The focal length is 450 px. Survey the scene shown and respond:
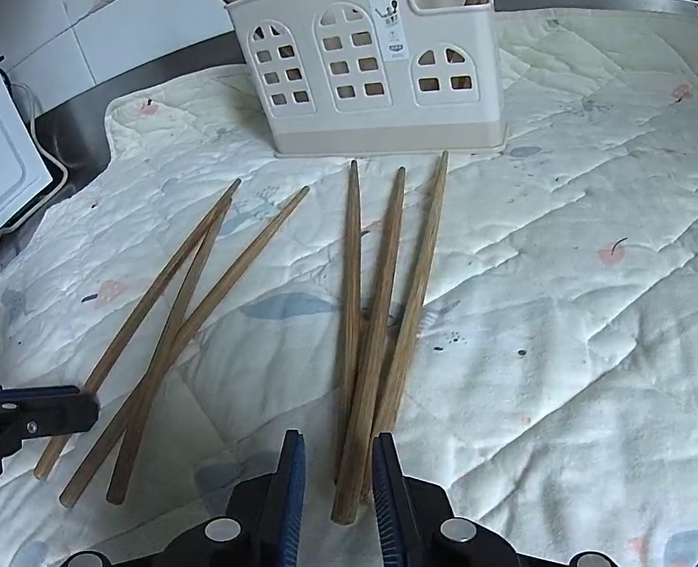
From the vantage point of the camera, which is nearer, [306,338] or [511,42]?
[306,338]

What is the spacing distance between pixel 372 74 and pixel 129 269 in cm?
21.5

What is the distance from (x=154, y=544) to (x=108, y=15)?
62.9 centimetres

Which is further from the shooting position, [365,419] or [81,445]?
[81,445]

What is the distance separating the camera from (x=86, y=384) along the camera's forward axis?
20.4 cm

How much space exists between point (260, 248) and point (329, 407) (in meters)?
0.126

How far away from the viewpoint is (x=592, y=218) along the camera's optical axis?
216mm

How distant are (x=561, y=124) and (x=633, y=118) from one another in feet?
0.253

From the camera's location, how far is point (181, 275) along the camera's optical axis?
0.860 feet

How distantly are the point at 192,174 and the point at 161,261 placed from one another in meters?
0.146

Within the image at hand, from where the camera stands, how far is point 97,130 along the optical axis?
0.582m

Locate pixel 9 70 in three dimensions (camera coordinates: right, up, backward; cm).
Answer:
(-55.9, 38.2, -53.9)

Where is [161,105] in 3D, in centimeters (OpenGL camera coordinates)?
(-23.3, 23.2, -51.0)

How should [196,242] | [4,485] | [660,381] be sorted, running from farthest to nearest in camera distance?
[196,242] → [4,485] → [660,381]

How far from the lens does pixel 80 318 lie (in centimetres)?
25.5

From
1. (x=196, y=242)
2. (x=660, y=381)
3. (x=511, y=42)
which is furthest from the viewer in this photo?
(x=511, y=42)

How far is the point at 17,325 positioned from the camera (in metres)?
0.273

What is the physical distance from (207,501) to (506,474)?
103mm

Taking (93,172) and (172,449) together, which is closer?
(172,449)

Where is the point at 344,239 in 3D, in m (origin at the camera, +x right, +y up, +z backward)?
(-0.002, 0.025, -0.249)

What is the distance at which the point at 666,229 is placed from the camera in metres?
0.197

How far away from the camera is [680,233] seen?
19.2 cm

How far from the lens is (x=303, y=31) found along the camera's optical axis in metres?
0.287
